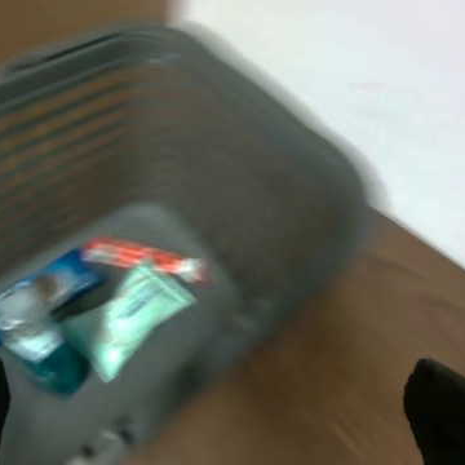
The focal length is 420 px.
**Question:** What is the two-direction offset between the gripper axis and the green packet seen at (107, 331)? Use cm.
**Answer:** Left by 10.4 cm, then down by 22.2 cm

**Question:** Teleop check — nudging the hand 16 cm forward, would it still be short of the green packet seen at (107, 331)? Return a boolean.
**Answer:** True

